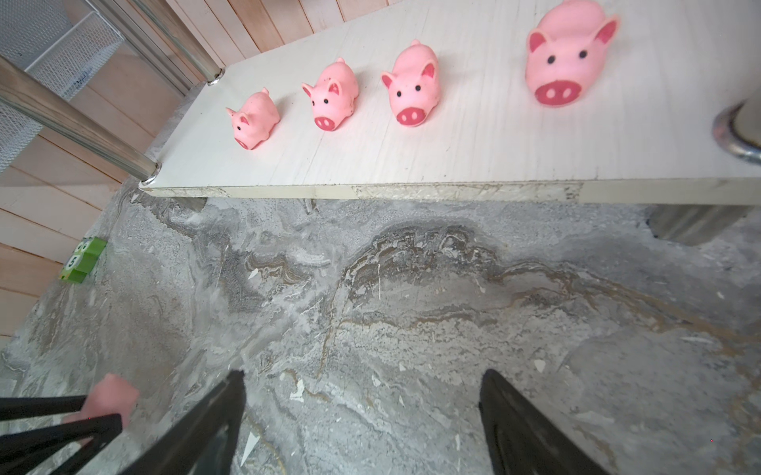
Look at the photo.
With respect to the gripper tips, the lateral displacement of the pink pig near <569, 40> is 9.1 cm right.
The gripper's remaining advance to be level with the pink pig near <569, 40> is 8.2 cm.
The gripper's vertical error to the pink pig near <569, 40>, expressed in its own frame, is 10.7 cm up.
